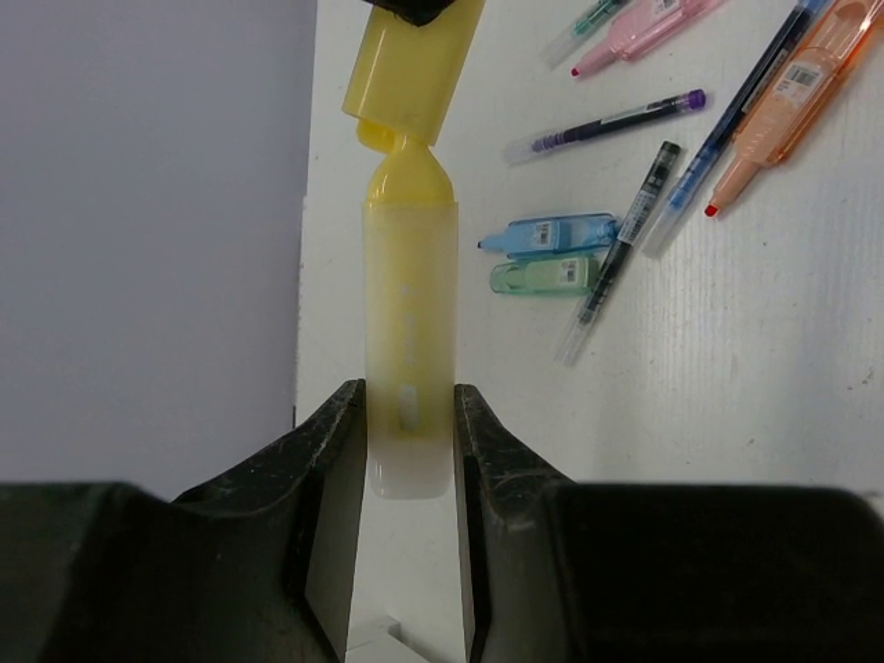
Judging by the image, how wide do you think the blue marker at x=550, y=235 is?
a. 2.4cm
b. 1.3cm
c. 4.3cm
a
What's the z-distance of the yellow plastic highlighter at x=406, y=72 from the camera?
a. 80.9cm
b. 43.2cm
c. 23.1cm
d. 12.3cm
d
What width must the gripper clear to close on the green marker at x=557, y=276?
a. 1.0cm
b. 0.2cm
c. 0.5cm
d. 2.2cm
d
Could you check which is nearer to the camera, the blue pen at x=692, y=180 or the green marker at x=557, y=276?
a. the green marker
b. the blue pen
b
